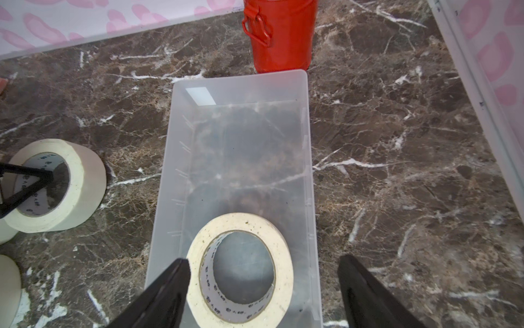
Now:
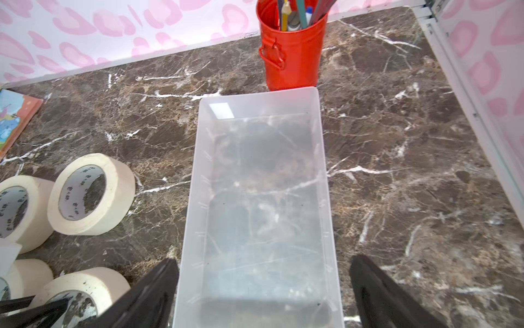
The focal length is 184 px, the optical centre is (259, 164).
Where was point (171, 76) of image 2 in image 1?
[149, 54]
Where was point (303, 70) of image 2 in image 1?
[292, 49]
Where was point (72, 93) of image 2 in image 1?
[40, 73]
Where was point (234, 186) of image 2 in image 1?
[215, 179]
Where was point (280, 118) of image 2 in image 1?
[268, 104]
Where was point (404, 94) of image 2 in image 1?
[405, 79]
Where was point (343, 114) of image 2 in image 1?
[337, 100]
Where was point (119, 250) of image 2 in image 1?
[90, 246]
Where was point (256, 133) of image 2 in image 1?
[241, 120]
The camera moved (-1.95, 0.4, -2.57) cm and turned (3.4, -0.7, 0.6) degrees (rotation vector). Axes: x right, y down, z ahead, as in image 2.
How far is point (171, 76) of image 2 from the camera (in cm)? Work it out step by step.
Match in image 1: (149, 54)
Lens distortion: small, but non-square pixels can throw off triangulation
Depth by eye: about 37.7 cm
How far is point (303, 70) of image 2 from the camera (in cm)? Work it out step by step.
Match in image 1: (292, 49)
Lens distortion: small, but non-square pixels can throw off triangulation
Depth by eye: about 27.2 cm
